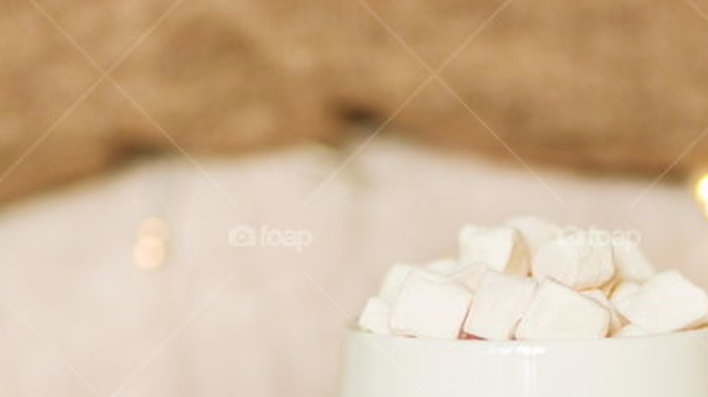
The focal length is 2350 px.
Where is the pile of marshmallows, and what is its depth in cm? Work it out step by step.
Pixel: (534, 287)
Opposite edges: (365, 304), (698, 287)
Apparent span = sqrt((698 - 365)**2 + (304 - 287)**2) = 333 px
True span ~ 6.7 cm
Depth = focal length * true span / apparent span = 2350 * 6.7 / 333 = 47.3 cm
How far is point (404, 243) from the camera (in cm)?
54.6
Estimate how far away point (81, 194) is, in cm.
54.0
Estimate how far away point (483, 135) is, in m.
0.544
